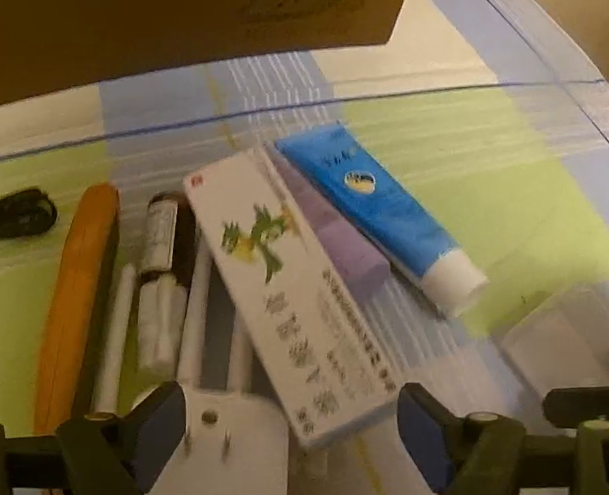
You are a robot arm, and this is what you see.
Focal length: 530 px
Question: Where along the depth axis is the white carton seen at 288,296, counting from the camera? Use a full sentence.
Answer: Looking through the camera, the white carton seen at 288,296 is about 19.0 centimeters away.

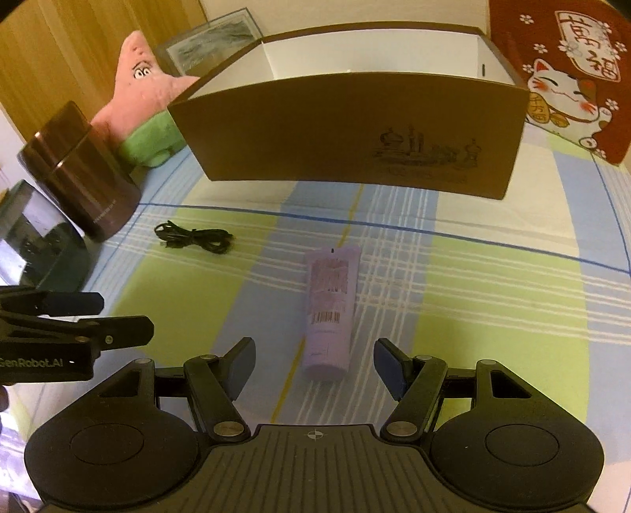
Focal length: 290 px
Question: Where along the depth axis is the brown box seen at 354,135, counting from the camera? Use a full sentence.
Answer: Looking through the camera, the brown box seen at 354,135 is about 23.4 centimeters away.

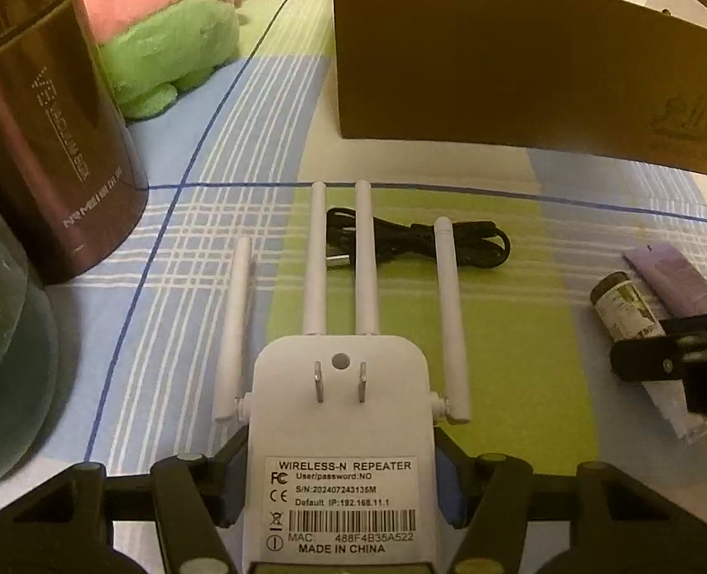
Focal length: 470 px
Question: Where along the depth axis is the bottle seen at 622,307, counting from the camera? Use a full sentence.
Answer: Looking through the camera, the bottle seen at 622,307 is about 19.1 centimeters away.

